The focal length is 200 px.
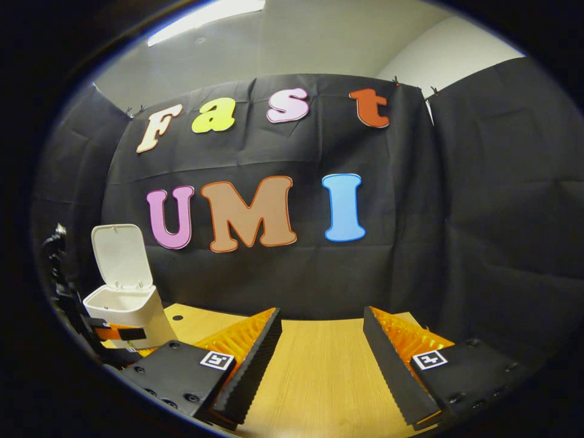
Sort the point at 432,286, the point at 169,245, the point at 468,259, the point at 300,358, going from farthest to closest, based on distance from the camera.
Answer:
the point at 169,245 > the point at 432,286 > the point at 468,259 > the point at 300,358

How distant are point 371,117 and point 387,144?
0.163 metres

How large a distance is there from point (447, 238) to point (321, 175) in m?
0.594

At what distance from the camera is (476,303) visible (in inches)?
17.38

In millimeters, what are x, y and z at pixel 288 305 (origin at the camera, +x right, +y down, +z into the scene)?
(-21, 384, 725)

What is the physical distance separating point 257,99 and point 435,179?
2.925ft

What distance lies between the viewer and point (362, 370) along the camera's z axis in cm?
33.7

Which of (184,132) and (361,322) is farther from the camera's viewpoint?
(184,132)

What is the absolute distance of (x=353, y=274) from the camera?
27.39 inches

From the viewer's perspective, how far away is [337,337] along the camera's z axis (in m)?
0.529

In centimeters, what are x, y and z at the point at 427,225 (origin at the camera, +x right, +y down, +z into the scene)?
(53.2, 1.9, 66.6)

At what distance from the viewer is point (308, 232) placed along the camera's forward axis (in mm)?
722

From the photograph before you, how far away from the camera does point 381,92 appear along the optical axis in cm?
71.9

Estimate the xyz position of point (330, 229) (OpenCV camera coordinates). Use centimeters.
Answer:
(14.0, 4.2, 71.4)

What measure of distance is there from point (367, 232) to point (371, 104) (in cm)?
65.4

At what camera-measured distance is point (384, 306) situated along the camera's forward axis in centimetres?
67.5

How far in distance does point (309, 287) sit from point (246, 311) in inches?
11.80

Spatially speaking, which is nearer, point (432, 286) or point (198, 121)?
point (432, 286)

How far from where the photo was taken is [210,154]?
775 millimetres

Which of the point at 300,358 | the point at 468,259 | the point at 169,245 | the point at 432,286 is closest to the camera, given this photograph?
the point at 300,358

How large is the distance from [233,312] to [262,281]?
0.226 metres

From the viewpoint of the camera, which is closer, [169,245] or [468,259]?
[468,259]

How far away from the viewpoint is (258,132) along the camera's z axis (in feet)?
2.536
